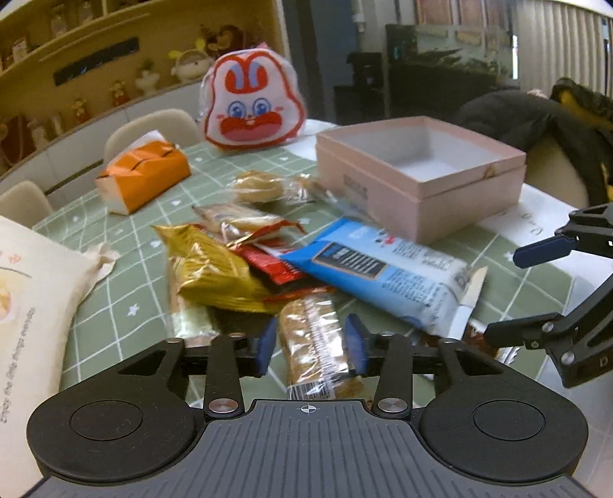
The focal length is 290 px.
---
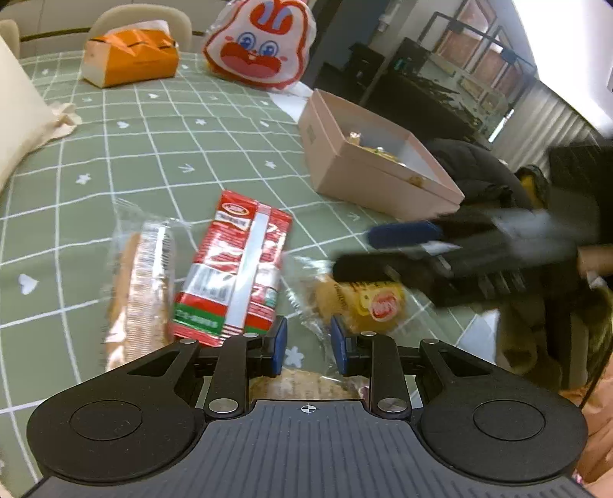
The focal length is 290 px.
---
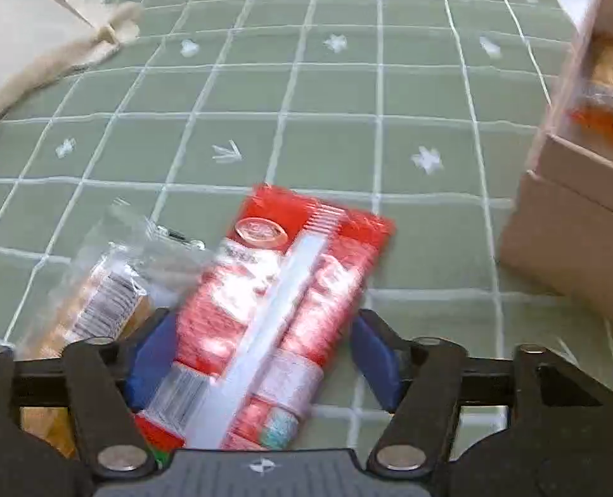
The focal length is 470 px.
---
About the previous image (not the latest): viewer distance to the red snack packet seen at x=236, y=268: 7.0 inches
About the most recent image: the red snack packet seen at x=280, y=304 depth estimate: 6.5 inches
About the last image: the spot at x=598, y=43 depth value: 9.1 inches
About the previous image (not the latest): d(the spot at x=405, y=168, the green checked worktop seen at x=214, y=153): 7.9 inches
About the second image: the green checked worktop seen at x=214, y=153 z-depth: 10.6 inches
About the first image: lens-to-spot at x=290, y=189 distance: 12.3 inches
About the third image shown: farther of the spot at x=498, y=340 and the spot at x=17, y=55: The spot at x=17, y=55
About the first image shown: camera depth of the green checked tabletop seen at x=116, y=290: 9.6 inches
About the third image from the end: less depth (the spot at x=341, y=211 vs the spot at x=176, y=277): The spot at x=176, y=277
